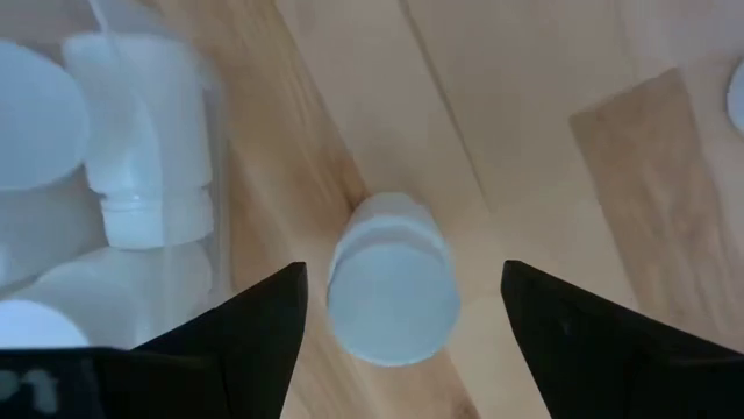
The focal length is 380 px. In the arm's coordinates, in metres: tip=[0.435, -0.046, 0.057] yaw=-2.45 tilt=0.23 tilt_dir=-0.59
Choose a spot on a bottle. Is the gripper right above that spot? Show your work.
Bottle: pixel (133, 69)
Spot straight below the gripper: (409, 279)
Gap right in the picture ≈ -0.088 m
Gap up in the picture ≈ 0.063 m
Picture right, in the arm's axes = (cos(yaw), sin(yaw)) = (cos(-2.45), sin(-2.45)) = (-0.770, -0.638)
Picture up, in the arm's axes = (-sin(yaw), cos(yaw)) = (0.638, -0.770)
Move = gap right × picture right + gap up × picture up = -0.088 × (-0.770, -0.638) + 0.063 × (0.638, -0.770) = (0.108, 0.008) m
New position = tip + move = (0.435, -0.046) + (0.108, 0.008) = (0.543, -0.038) m
Distance to move = √(0.108² + 0.008²) = 0.108 m
Lined up (within 0.02 m)? 0.108 ≥ 0.02, so no
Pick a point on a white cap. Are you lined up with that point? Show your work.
White cap: pixel (166, 220)
Spot straight below the gripper: (409, 279)
Gap right in the picture ≈ -0.083 m
Gap up in the picture ≈ 0.014 m
Picture right, in the arm's axes = (cos(yaw), sin(yaw)) = (cos(-2.45), sin(-2.45)) = (-0.770, -0.638)
Picture up, in the arm's axes = (-sin(yaw), cos(yaw)) = (0.638, -0.770)
Move = gap right × picture right + gap up × picture up = -0.083 × (-0.770, -0.638) + 0.014 × (0.638, -0.770) = (0.073, 0.042) m
New position = tip + move = (0.435, -0.046) + (0.073, 0.042) = (0.508, -0.004) m
Distance to move = √(0.073² + 0.042²) = 0.084 m
Lined up (within 0.02 m)? 0.084 ≥ 0.02, so no
